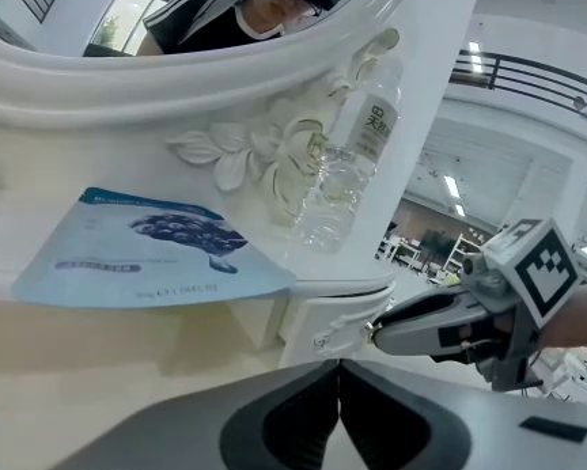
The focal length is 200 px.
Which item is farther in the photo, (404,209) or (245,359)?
(404,209)

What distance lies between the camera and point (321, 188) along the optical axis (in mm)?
205

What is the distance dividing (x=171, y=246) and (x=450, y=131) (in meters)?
3.174

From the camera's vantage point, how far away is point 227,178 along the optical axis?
20.4 cm

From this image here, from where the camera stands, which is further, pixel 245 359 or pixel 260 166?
pixel 260 166

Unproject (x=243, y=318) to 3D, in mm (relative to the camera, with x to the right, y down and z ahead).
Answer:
(-50, 80, 192)

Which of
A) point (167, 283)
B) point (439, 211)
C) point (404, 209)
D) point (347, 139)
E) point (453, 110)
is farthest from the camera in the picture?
point (404, 209)

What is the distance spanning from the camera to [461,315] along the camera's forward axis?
0.397ft

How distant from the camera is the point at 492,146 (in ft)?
5.789

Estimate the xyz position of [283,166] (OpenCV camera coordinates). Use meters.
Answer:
(-0.012, -0.074, 0.223)

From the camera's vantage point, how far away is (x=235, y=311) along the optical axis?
0.203 meters

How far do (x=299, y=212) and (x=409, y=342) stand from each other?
0.166 metres

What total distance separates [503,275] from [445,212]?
193.65 inches

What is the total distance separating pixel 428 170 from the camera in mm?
3356

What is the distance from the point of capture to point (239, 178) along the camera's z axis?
21.1 cm

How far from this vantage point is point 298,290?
128mm

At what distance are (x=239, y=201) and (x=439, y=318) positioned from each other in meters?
0.223

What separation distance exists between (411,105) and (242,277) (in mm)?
512

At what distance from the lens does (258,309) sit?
17.5 centimetres

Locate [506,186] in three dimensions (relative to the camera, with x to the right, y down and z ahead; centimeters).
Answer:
(337.9, -93.3, 225.9)

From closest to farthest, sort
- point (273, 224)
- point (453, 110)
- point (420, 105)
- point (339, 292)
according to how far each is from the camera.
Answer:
point (339, 292) < point (273, 224) < point (420, 105) < point (453, 110)

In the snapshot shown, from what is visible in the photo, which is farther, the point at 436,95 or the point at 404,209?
the point at 404,209
